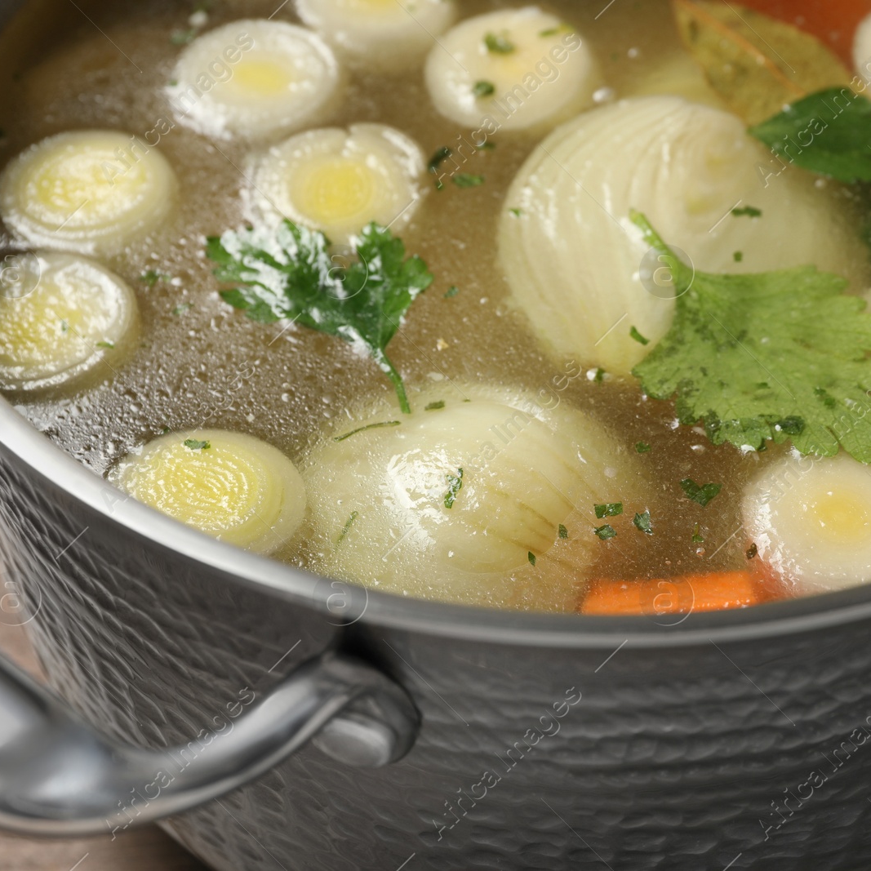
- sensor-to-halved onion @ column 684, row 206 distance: 11.9 inches
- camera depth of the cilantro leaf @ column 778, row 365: 11.3 inches
